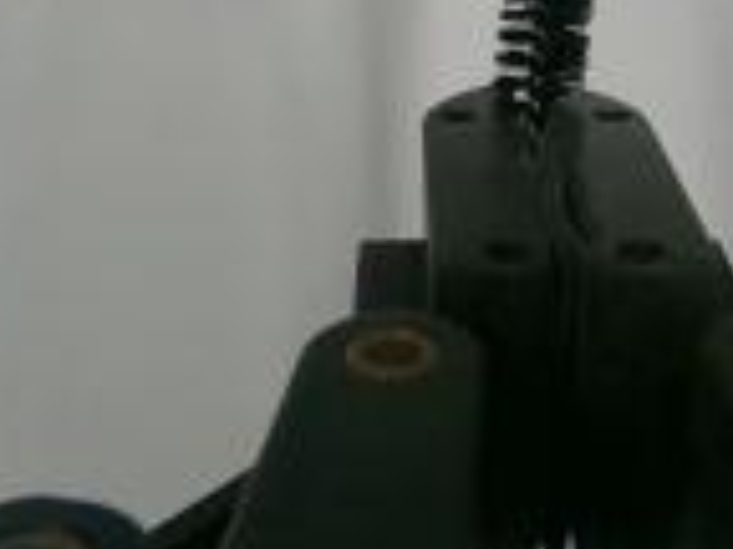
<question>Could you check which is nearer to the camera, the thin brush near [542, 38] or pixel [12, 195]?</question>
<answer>thin brush near [542, 38]</answer>
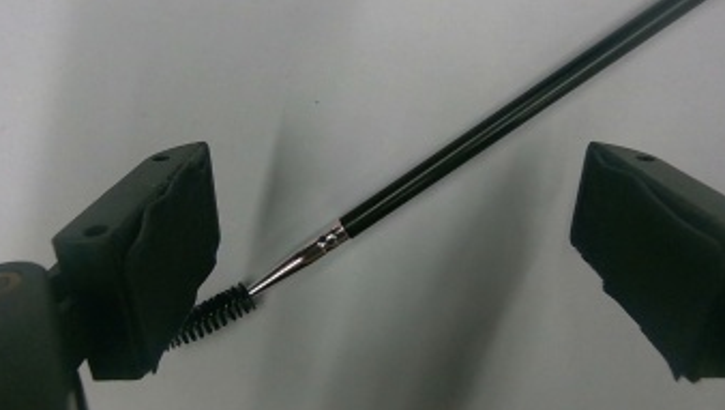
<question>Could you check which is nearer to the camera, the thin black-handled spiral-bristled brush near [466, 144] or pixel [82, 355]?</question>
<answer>pixel [82, 355]</answer>
